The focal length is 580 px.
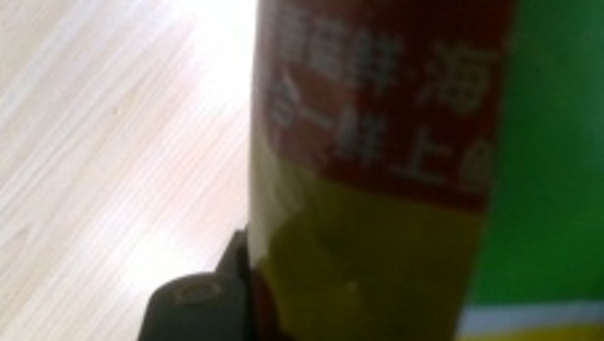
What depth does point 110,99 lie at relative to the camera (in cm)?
29.9

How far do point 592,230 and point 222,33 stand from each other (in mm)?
297

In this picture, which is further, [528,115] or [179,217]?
[179,217]

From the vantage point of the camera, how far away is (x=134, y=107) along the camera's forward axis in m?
0.314

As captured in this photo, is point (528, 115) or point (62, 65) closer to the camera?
point (528, 115)

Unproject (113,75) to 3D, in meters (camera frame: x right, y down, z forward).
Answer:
(-0.089, -0.046, 0.292)

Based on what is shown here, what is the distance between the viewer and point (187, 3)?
0.297 meters

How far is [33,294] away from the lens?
1.116ft

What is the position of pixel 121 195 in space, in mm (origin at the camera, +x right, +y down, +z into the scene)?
(-102, 14, 350)

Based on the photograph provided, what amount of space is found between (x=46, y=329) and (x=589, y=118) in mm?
377

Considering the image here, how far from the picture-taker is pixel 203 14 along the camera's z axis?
30.9 cm

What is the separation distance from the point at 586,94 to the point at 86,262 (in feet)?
1.164

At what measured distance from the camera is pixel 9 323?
340 mm

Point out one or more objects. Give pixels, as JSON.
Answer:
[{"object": "bag", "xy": [482, 134]}]

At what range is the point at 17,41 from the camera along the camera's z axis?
0.241 m

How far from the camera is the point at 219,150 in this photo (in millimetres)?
398
